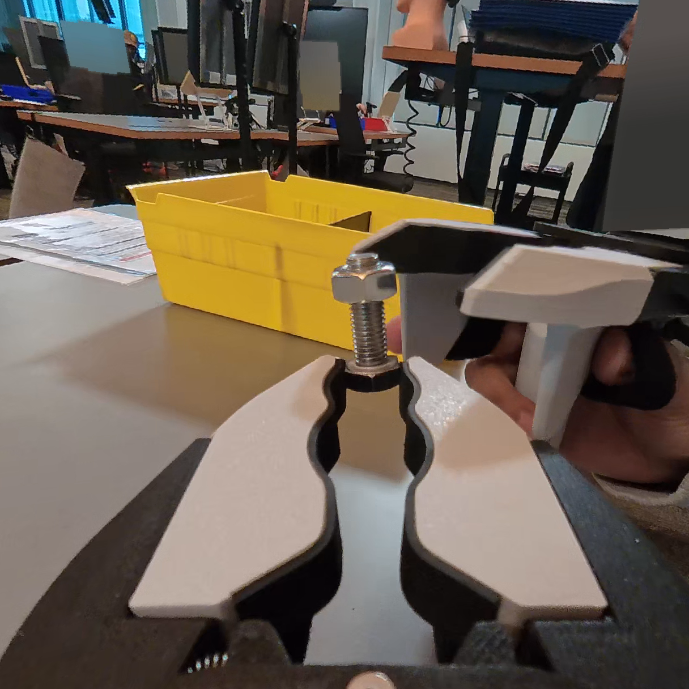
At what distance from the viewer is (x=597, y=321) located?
116 mm

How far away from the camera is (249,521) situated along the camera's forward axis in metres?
0.075

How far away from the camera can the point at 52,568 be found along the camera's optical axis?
7.76 inches

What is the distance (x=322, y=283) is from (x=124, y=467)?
0.195 meters

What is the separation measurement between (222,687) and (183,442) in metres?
0.243

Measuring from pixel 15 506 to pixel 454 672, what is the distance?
25.1cm

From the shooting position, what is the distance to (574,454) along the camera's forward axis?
7.85 inches

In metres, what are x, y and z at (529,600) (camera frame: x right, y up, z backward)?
(0.026, -0.036, -0.059)

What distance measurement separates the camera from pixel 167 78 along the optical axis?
3.371 m

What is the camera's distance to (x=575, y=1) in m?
1.287

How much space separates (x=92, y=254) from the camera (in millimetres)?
584

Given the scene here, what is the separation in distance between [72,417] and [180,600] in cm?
27.2

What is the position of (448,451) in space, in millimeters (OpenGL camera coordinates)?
(21, -22, -87)

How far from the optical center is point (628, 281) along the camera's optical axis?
0.374 ft

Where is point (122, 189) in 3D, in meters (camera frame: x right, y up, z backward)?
(-1.267, 0.867, -2.884)

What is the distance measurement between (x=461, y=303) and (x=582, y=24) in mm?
1662

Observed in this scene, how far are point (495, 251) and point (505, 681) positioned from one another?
0.461ft

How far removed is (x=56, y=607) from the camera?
0.063 meters
